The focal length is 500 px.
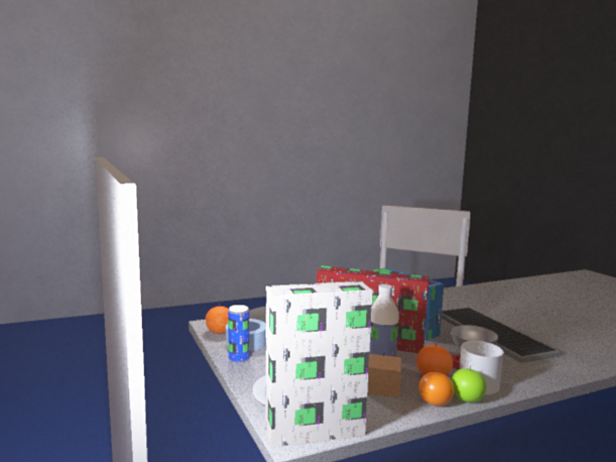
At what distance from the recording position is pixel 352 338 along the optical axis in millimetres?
915

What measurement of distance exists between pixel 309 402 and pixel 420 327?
501 mm

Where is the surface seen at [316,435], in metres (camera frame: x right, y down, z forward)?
(0.015, 0.381, 0.933)

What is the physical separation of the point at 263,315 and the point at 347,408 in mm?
652

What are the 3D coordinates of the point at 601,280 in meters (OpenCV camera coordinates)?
(1.179, 0.203, 2.069)

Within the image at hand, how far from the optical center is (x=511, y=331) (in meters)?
1.464

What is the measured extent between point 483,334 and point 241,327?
26.28 inches

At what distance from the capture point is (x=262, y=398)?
1.054m

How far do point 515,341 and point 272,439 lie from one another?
31.43 inches

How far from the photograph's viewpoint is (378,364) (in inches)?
44.18

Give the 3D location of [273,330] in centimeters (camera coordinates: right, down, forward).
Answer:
(-6.0, 17.4, 87.0)

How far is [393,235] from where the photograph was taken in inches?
100.47

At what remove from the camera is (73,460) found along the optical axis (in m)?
1.820

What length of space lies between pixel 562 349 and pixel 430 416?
563 mm

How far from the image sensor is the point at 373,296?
4.394 feet

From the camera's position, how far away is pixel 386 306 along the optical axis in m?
1.193

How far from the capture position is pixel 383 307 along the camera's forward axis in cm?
119.3

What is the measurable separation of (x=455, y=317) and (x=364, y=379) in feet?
2.339
